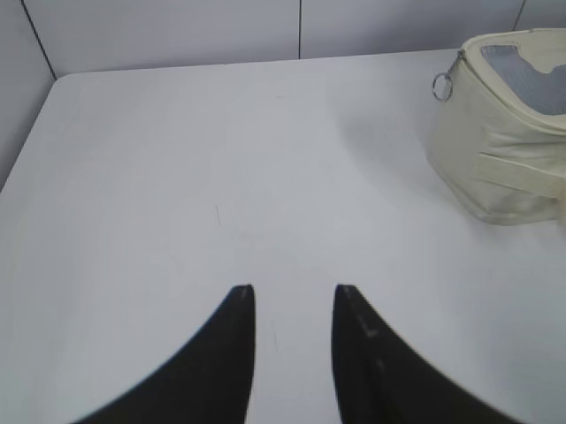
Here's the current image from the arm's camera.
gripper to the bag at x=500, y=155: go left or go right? right
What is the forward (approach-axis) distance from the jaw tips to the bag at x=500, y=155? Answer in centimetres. around 28.8 cm
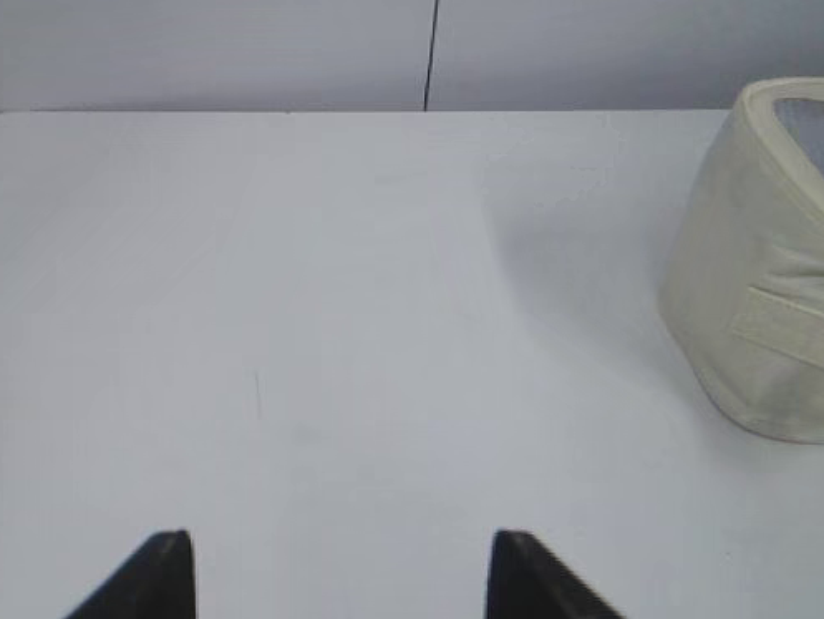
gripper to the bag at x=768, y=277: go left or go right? right
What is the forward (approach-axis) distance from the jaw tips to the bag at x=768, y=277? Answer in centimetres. around 28.7 cm
